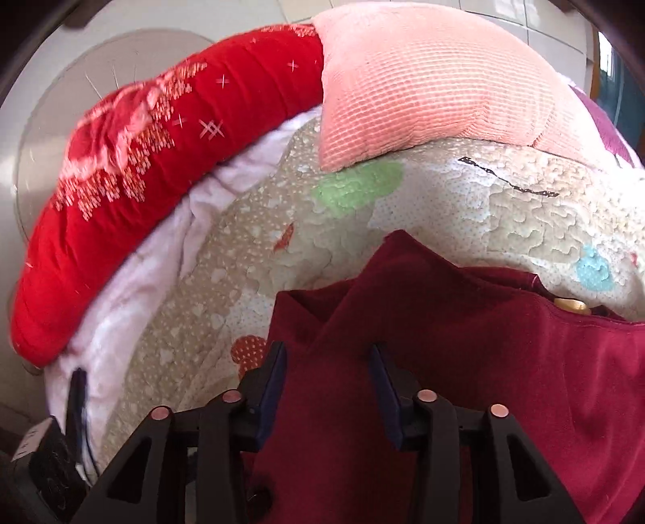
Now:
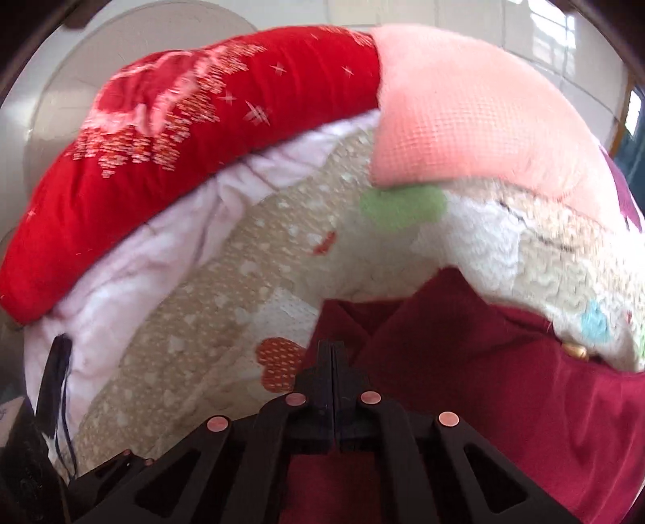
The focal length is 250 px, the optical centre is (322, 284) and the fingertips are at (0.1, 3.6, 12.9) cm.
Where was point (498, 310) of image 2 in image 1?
[470, 271]
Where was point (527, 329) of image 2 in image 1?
[507, 289]
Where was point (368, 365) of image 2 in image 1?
[325, 352]
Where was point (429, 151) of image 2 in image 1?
[371, 121]
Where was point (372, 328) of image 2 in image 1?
[325, 313]
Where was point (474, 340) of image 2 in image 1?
[439, 311]
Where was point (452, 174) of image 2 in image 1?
[402, 140]
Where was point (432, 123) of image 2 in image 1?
[368, 93]
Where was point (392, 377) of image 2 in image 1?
[351, 362]
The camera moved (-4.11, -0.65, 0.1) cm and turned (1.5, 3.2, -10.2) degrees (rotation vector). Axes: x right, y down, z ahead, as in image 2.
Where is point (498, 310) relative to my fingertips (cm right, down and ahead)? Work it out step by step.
Match in image 1: (470, 271)
Lens distortion: too large to triangulate
Estimated depth ≈ 14.9 cm
Right of the camera ≈ 12.9 cm
Down from the camera ≈ 1.9 cm
Offset = (right, down, depth) - fingertips = (12.9, 1.9, 14.9) - (0.1, 3.6, 12.9) = (12.8, -1.7, 2.0) cm
Between the fingers? no
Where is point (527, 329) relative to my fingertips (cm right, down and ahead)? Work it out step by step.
Match in image 1: (507, 289)
Lens distortion: too large to triangulate
Estimated depth ≈ 13.6 cm
Right of the camera ≈ 15.1 cm
Down from the camera ≈ 3.3 cm
Offset = (right, down, depth) - fingertips = (15.1, 3.3, 13.6) - (0.1, 3.6, 12.9) = (15.0, -0.3, 0.7) cm
Between the fingers? no
